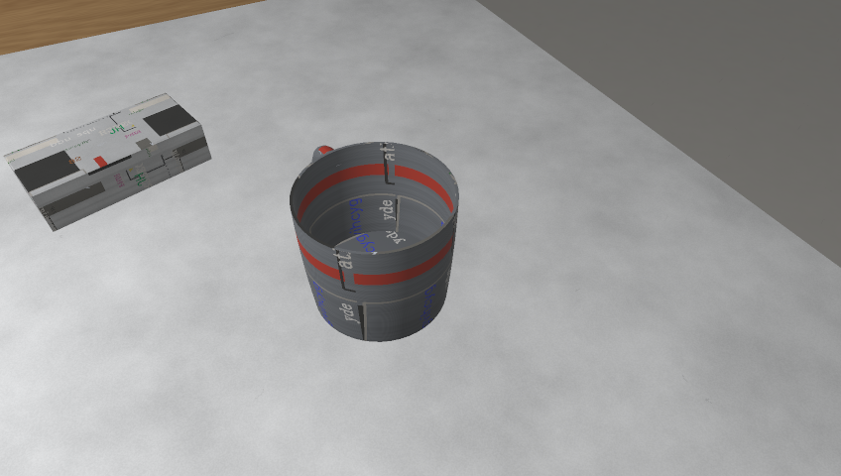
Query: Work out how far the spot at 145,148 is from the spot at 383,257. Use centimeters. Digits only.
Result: 20
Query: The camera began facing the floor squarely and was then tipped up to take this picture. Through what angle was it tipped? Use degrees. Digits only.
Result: 44
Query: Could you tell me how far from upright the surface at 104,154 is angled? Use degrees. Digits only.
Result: 90
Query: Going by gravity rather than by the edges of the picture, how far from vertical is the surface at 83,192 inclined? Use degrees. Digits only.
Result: 0
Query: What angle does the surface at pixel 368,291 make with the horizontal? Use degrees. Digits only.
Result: 88
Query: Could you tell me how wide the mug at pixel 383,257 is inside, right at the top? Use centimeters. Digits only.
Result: 8
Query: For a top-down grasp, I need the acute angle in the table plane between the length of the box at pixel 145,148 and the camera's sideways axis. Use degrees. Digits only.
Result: 42
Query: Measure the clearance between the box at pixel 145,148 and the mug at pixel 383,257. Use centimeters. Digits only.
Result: 10
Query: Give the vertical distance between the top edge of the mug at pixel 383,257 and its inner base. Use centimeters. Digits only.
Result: 6
